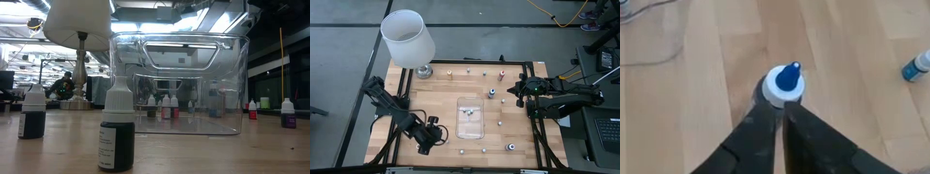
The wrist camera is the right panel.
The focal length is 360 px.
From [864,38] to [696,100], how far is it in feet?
0.63

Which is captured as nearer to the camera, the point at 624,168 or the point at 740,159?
the point at 740,159

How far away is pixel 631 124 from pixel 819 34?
20.6cm

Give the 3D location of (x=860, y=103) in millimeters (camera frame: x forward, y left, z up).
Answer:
(351, -80, -15)

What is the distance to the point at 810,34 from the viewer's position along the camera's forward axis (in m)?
0.38

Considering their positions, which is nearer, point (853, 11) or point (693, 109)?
point (693, 109)

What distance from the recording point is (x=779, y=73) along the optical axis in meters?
0.24

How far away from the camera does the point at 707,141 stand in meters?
0.30

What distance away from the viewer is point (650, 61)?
32.0 cm

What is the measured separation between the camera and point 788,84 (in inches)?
9.42

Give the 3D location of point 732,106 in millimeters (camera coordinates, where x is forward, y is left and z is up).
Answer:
(320, 38, -17)

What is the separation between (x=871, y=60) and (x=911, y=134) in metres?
0.08

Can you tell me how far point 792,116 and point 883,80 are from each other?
0.961ft

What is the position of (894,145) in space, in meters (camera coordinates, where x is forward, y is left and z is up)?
(0.339, -0.108, -0.053)

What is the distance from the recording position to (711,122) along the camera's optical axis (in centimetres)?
30.9

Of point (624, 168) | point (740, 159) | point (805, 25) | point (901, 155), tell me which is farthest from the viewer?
point (805, 25)

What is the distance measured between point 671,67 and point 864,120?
0.613 feet

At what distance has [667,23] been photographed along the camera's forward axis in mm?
273

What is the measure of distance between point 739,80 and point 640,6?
0.417 ft

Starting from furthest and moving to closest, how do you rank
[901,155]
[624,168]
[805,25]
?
[805,25] > [901,155] > [624,168]

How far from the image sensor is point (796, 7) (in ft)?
1.27

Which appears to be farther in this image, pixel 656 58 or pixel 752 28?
pixel 752 28

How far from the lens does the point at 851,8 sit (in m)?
0.41
